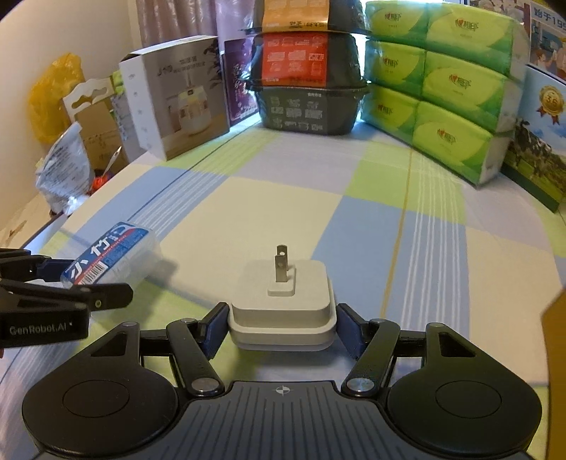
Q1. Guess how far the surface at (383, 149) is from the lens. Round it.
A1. 37 cm.

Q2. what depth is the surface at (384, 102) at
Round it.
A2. 38 cm.

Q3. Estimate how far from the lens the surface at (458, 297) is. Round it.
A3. 18 cm.

